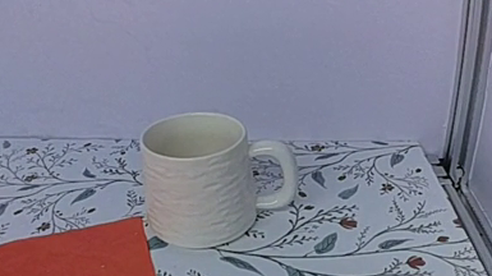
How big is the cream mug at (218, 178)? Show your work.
Actual span ≈ 12.5 cm
Opposite edges: (145, 184), (296, 173)
Span in the image = √((296 − 145)² + (184 − 173)²) = 151 px
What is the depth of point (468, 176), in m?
0.51
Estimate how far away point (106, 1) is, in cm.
45.3
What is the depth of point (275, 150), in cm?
35.8
